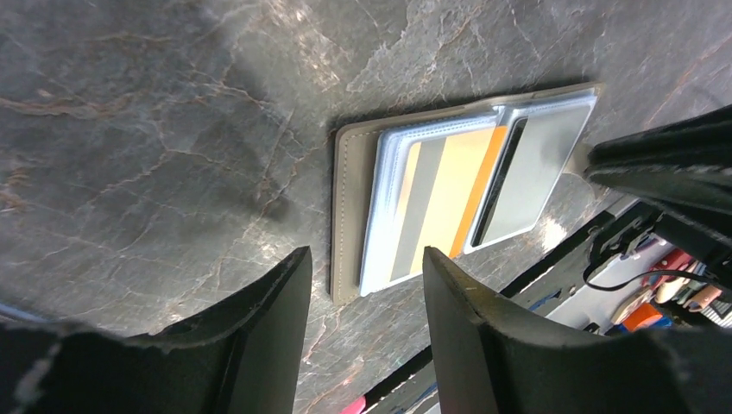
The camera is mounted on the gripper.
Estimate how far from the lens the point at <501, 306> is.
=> Around 8.8 cm.
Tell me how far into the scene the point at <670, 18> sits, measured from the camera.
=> Around 20.4 cm.
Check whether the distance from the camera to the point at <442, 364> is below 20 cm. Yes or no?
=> Yes.
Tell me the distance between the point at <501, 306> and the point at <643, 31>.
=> Around 19.8 cm.
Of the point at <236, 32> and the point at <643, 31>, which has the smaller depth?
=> The point at <236, 32>.
